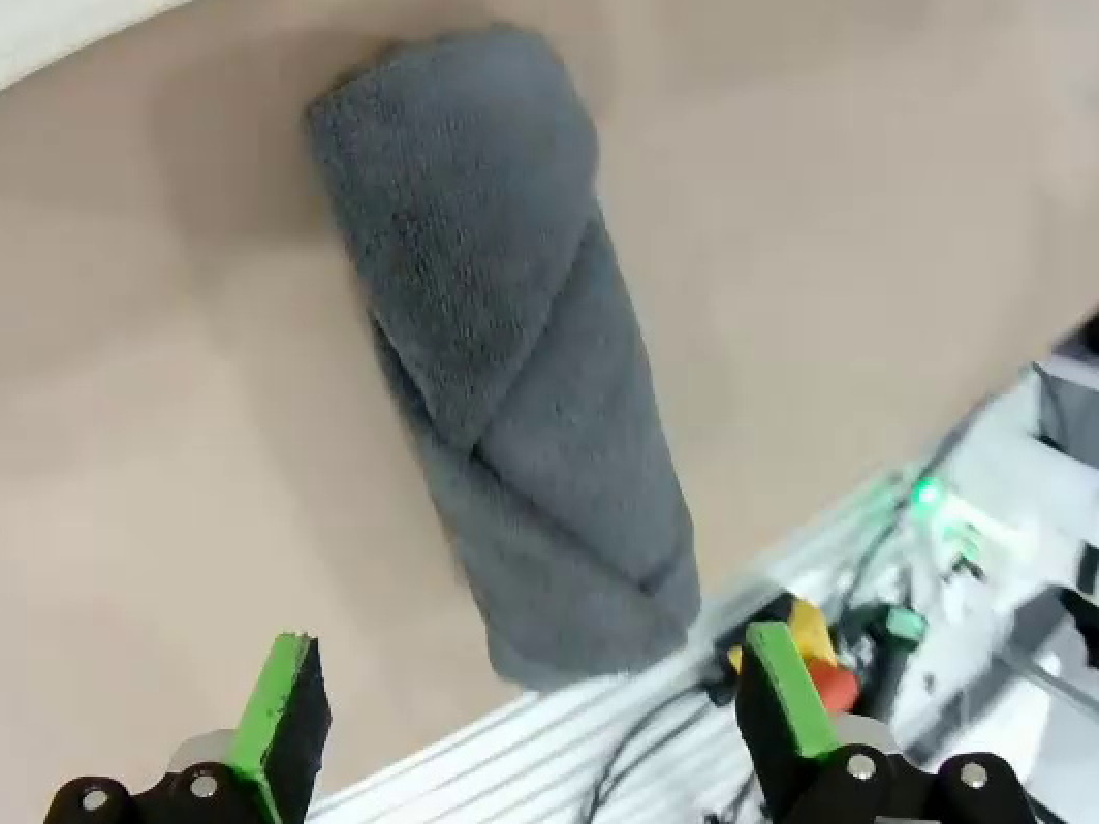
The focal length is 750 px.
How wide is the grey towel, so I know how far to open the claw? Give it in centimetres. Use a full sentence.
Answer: In reality, the grey towel is 8 cm wide.
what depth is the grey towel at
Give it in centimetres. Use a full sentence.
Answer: The grey towel has a depth from the camera of 20 cm.
